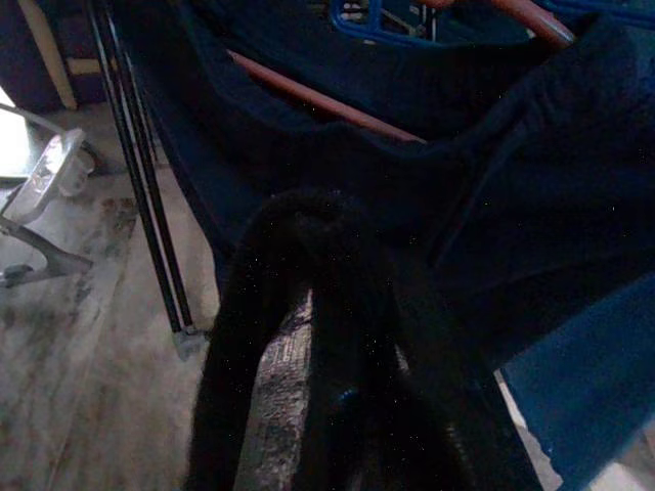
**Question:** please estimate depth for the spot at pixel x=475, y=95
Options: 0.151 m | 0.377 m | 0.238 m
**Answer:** 0.151 m

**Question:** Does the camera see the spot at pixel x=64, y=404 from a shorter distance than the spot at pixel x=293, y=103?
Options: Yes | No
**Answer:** No

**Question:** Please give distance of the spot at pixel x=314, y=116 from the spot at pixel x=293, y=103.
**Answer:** 0.015 m

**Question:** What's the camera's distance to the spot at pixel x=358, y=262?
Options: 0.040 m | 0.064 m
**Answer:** 0.064 m

